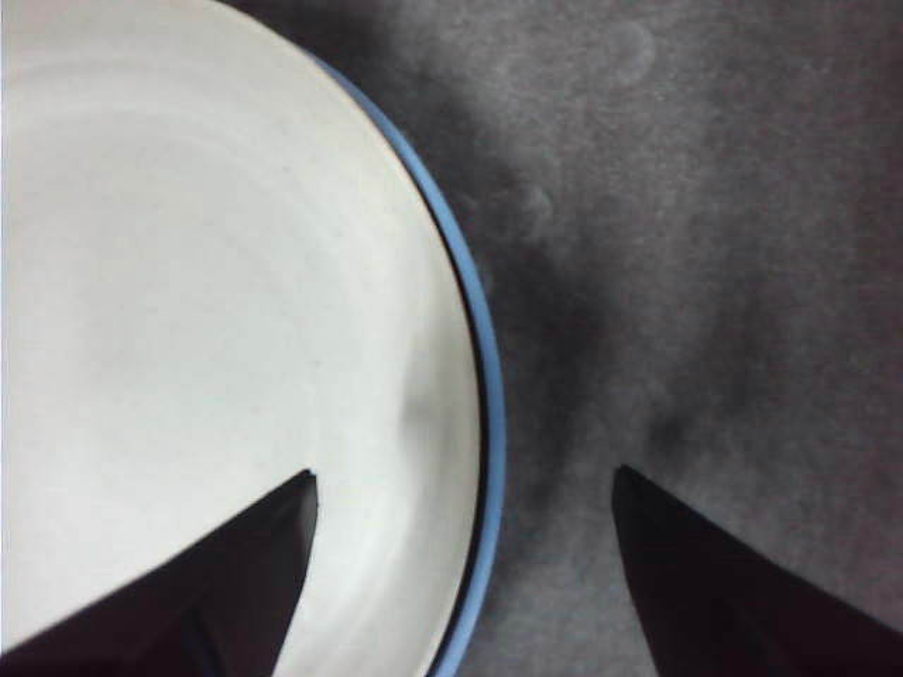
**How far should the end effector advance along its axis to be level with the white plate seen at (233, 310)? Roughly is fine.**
~2 inches

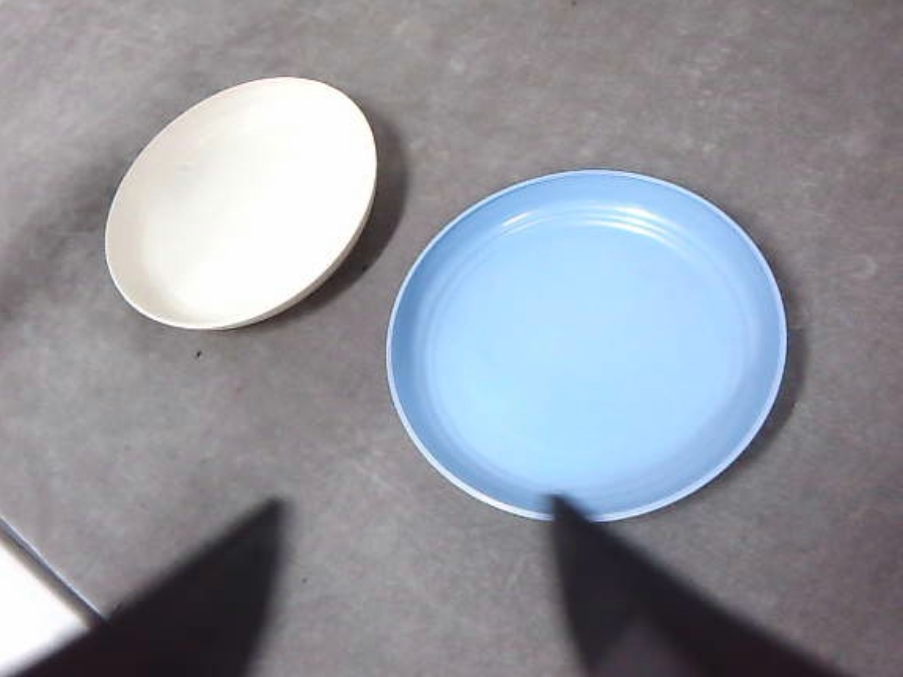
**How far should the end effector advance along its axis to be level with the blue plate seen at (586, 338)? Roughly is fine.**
~10 inches

